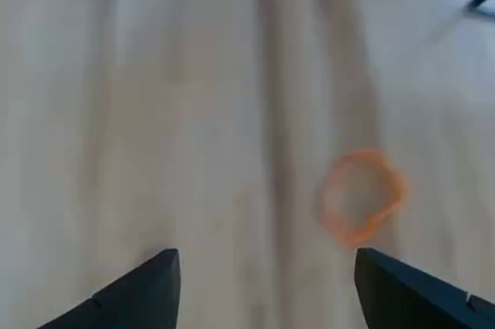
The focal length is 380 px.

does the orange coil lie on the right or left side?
Right
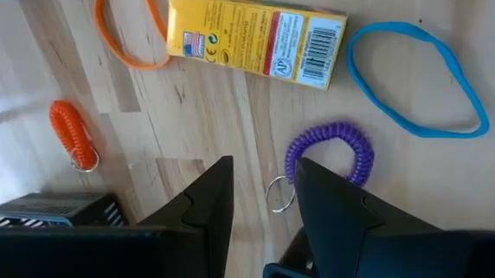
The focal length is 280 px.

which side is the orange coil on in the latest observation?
Left
